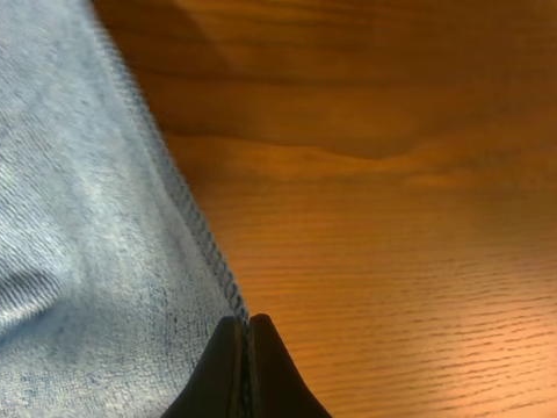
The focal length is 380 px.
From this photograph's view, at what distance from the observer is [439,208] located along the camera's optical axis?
0.220 meters

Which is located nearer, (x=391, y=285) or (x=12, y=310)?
(x=12, y=310)

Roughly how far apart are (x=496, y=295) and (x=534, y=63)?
0.444ft

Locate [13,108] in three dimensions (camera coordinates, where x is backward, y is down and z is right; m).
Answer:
(-0.141, -0.041, -0.108)

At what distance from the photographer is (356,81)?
19.4cm

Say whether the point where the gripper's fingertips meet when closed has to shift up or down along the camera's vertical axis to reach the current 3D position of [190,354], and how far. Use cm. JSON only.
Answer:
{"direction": "down", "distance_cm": 2.9}

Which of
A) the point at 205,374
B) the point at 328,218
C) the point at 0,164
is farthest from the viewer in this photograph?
the point at 328,218

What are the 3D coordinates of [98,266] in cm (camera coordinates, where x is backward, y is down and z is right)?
(-15.3, 2.5, -7.7)

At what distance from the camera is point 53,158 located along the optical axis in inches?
5.78

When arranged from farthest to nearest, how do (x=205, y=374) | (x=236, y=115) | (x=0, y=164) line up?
(x=236, y=115) > (x=0, y=164) > (x=205, y=374)

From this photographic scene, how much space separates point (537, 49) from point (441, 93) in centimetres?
6.5

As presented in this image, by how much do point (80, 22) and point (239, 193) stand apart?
0.100 meters

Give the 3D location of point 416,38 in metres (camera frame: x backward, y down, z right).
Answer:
(-0.201, -0.088, 0.070)

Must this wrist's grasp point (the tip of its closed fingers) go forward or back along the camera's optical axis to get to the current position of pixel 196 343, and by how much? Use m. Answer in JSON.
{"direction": "forward", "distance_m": 0.065}

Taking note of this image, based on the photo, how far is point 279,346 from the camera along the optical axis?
0.077 metres

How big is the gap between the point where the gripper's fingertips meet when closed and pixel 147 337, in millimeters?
82

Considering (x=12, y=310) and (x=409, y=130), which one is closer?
(x=12, y=310)

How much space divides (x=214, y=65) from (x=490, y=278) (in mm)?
200

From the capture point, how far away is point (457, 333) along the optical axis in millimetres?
236

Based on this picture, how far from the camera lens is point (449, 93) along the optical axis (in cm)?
21.1

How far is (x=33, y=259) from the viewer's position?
14.6 centimetres

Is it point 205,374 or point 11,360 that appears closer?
point 205,374

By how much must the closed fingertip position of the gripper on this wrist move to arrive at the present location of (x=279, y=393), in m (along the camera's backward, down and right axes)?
(0.035, -0.005, 0.010)

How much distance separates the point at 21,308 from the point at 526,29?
0.289m

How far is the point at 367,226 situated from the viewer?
0.681 feet

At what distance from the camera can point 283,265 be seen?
7.71 inches

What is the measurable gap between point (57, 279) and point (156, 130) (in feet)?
0.252
